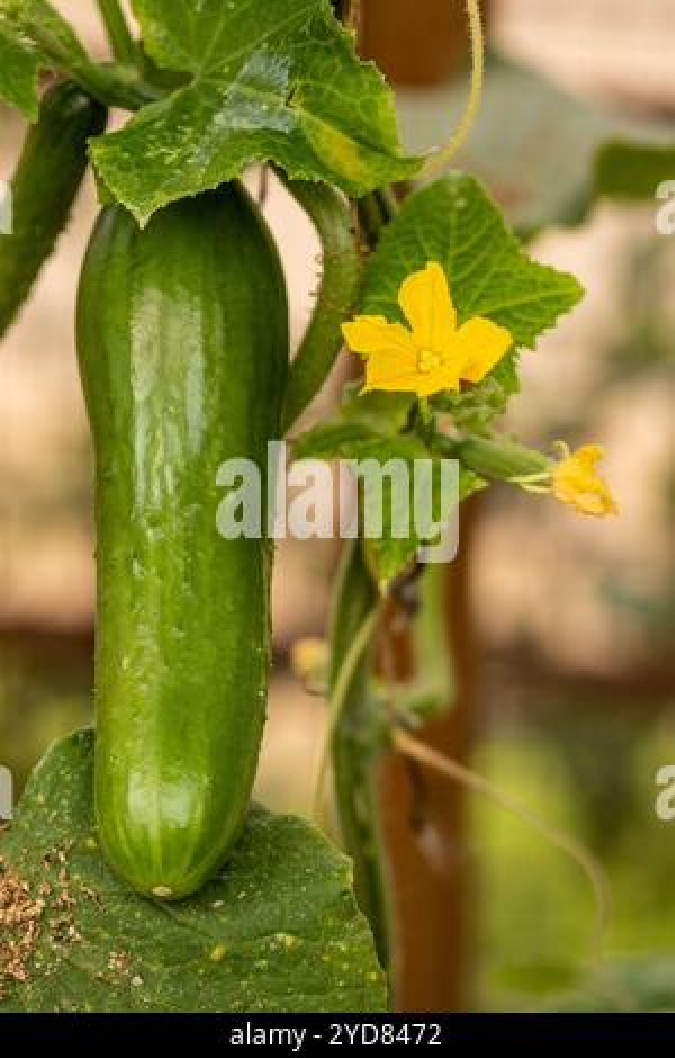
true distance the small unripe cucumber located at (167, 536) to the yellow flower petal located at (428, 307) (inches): 3.2
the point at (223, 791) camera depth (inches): 27.1
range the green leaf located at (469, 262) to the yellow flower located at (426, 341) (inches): 1.6
